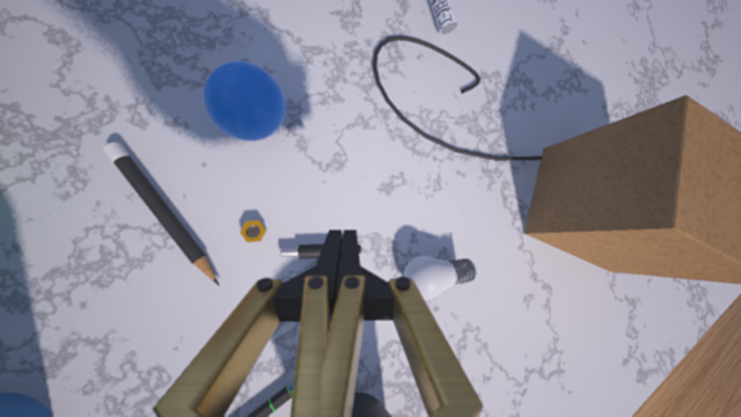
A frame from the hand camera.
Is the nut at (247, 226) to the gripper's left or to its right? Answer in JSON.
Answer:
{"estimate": "left"}
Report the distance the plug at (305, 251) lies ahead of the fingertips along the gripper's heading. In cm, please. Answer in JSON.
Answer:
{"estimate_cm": 4.2}
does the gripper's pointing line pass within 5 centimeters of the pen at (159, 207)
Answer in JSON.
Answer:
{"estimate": false}
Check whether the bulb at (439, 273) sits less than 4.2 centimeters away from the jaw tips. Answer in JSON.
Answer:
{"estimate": false}
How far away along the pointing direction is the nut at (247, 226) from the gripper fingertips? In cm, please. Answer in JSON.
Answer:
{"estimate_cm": 4.6}
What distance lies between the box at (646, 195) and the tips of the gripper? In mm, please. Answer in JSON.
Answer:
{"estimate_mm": 172}
